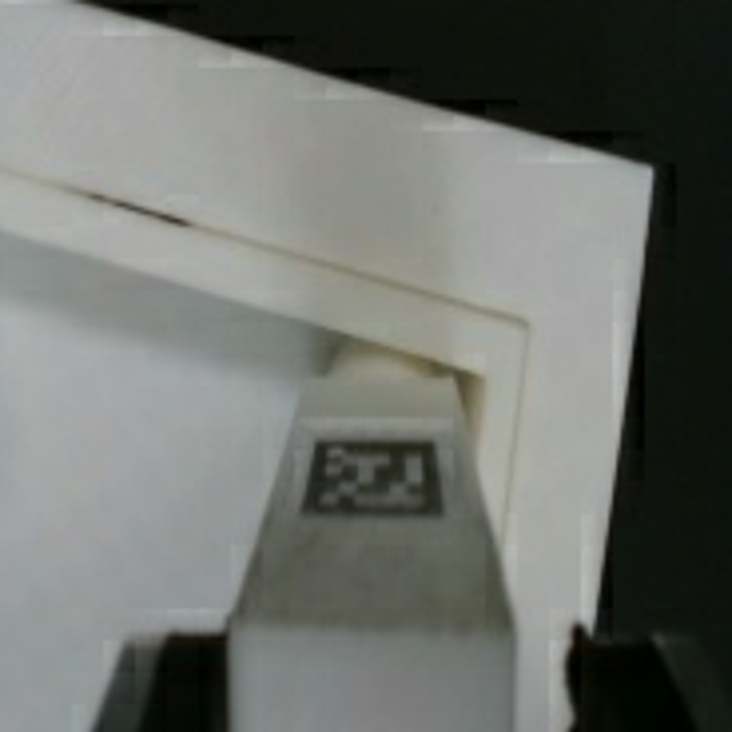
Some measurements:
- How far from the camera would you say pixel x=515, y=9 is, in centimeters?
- 14.5 centimeters
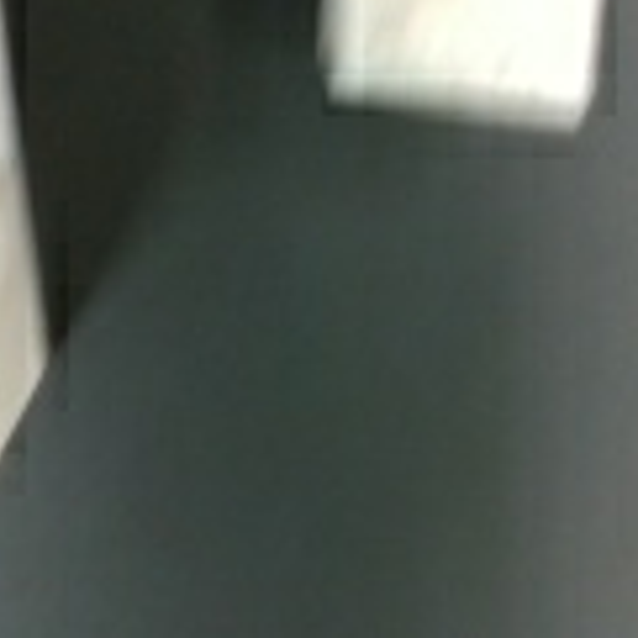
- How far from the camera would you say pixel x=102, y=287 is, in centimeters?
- 13.0 centimeters
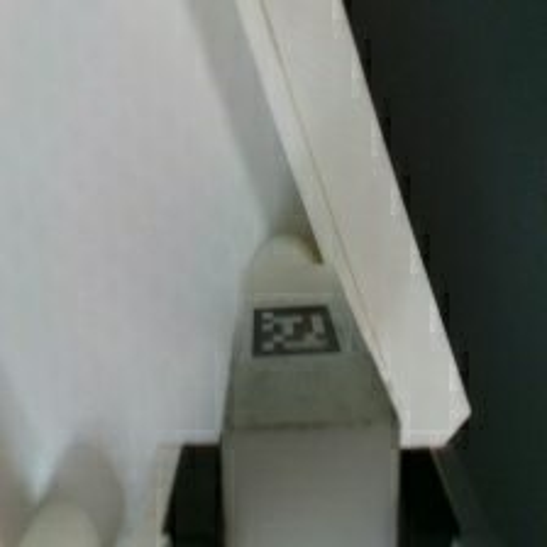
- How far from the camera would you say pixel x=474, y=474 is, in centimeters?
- 16.8 centimeters
